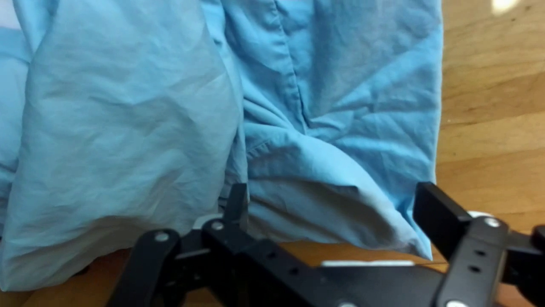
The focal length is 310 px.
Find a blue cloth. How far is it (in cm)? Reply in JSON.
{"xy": [150, 69], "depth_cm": 16.0}
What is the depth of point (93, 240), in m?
0.214
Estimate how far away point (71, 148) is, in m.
0.165
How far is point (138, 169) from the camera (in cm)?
18.3
